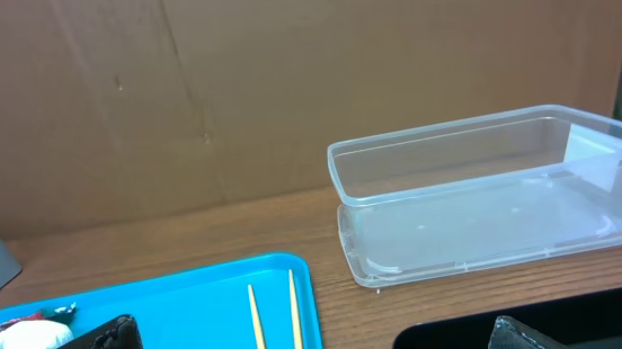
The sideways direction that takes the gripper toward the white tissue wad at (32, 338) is left.
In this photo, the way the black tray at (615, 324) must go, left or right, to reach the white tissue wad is left.
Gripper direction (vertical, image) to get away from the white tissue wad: up.
